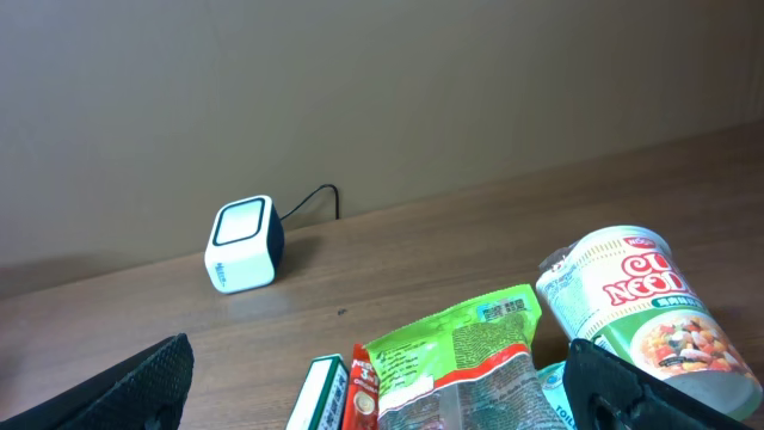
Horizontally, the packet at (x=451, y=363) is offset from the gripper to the right.
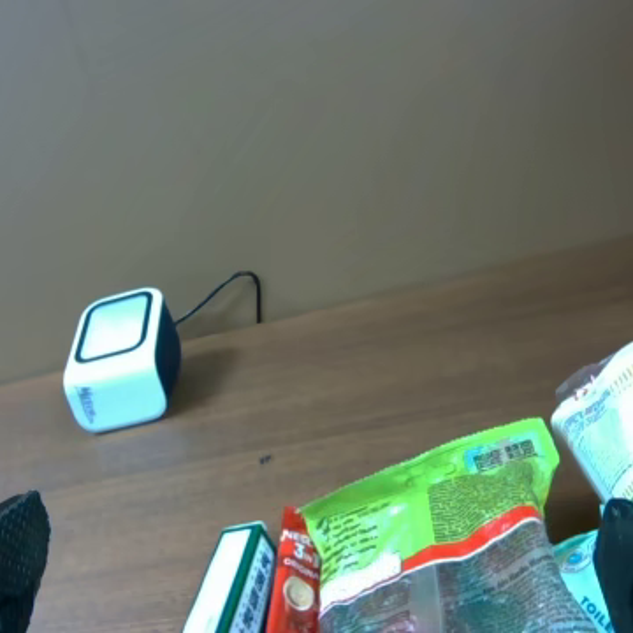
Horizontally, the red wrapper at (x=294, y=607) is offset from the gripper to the left.
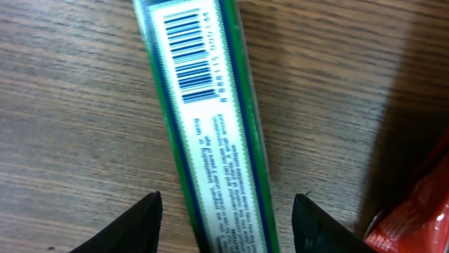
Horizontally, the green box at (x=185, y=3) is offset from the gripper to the left.
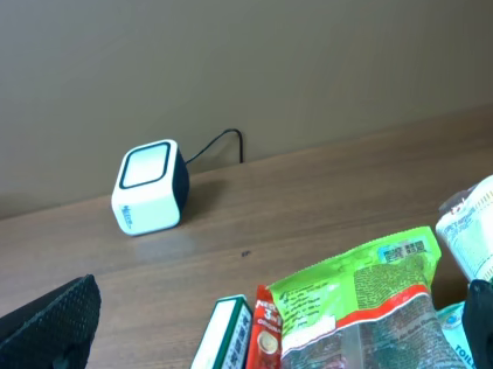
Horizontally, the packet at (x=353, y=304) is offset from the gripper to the right.
